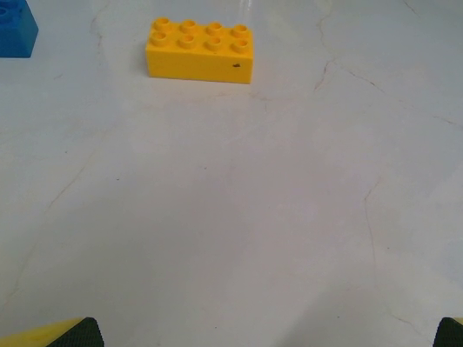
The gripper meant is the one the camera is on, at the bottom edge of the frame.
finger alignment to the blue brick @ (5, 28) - left 15 centimetres and up 8 centimetres
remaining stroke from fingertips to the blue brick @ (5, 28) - 15 centimetres
